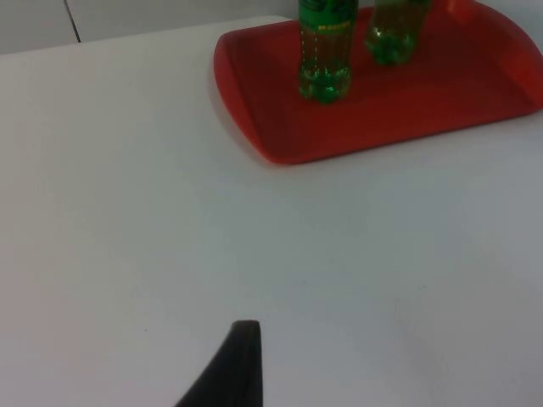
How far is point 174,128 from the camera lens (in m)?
0.598

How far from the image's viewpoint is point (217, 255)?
1.580ft

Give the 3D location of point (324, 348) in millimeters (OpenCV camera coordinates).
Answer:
(40, 110, 422)

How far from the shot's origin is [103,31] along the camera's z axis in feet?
2.318

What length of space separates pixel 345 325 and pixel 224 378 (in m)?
0.358

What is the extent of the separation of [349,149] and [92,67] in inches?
14.04

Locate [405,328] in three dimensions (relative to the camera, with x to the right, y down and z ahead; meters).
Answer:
(0.109, 0.096, 0.432)

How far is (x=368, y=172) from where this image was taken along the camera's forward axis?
548mm

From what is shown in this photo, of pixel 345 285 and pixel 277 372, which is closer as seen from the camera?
pixel 277 372

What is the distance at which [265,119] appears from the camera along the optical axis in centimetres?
59.9

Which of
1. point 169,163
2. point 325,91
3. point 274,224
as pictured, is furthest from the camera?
point 325,91

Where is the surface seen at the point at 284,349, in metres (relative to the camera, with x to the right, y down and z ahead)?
(0.008, 0.111, 0.422)

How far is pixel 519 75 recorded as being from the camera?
0.638m

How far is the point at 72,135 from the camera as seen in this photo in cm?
59.2

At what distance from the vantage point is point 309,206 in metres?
0.519

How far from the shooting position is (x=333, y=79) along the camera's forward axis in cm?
59.7

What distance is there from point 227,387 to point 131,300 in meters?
0.388

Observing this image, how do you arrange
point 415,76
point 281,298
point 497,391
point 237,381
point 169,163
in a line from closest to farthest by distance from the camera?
1. point 237,381
2. point 497,391
3. point 281,298
4. point 169,163
5. point 415,76

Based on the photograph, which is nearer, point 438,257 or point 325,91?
point 438,257

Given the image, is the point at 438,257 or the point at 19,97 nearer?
the point at 438,257

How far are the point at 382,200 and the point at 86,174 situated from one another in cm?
31.0

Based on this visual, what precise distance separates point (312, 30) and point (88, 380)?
0.393 m

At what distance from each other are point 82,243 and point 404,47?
0.443 meters
